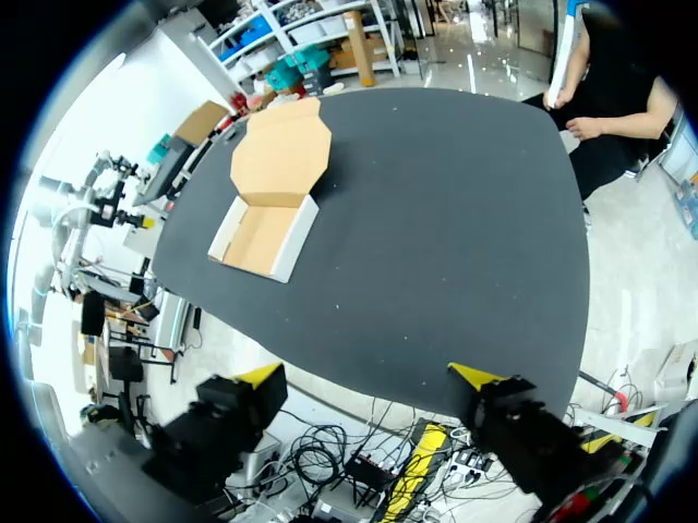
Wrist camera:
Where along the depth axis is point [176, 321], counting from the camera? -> 130.3 cm.
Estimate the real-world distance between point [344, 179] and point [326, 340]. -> 27.9 cm.
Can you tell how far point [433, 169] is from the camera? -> 34.2 cm.
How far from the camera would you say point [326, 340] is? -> 30.3 cm.
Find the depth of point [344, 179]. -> 38.6 cm.
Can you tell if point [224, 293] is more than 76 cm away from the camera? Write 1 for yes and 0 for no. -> 0
